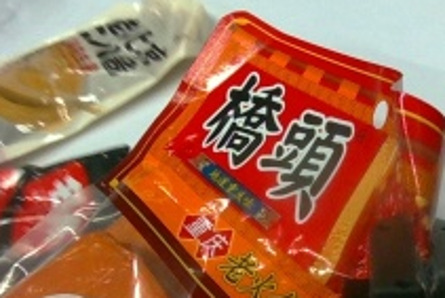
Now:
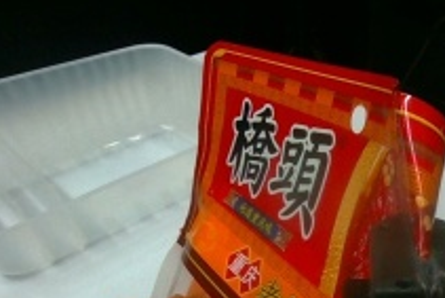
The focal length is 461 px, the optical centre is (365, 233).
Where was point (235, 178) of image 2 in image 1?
moved
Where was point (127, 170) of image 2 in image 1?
out of view
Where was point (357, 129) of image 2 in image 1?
moved
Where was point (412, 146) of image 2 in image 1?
moved
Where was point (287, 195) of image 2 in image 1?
moved
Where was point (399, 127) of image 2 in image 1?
moved
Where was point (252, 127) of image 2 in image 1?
moved
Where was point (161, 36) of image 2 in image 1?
out of view
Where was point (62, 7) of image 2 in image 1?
out of view
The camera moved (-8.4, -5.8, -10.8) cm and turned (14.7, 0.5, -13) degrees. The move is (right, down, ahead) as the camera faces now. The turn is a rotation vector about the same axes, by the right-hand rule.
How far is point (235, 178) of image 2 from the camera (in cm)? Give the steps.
In image 1: it moved, so can't triangulate
Estimated depth ≈ 18.6 cm
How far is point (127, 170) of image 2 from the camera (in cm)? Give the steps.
In image 1: out of view, so can't triangulate
Estimated depth ≈ 45.2 cm
